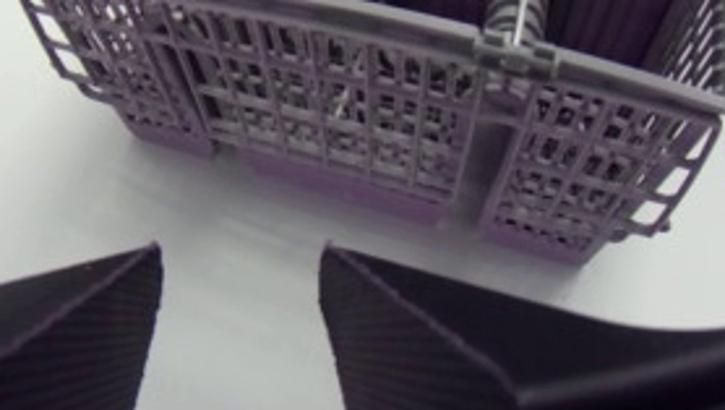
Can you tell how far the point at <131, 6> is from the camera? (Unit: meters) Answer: 0.165 m
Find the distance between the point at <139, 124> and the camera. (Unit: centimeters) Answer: 24.1 cm
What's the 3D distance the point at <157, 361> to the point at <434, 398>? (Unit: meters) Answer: 0.177 m
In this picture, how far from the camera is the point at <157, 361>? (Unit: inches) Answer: 8.5 in
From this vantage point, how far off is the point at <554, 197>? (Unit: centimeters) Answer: 18.6 cm
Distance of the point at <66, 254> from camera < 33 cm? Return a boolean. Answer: True
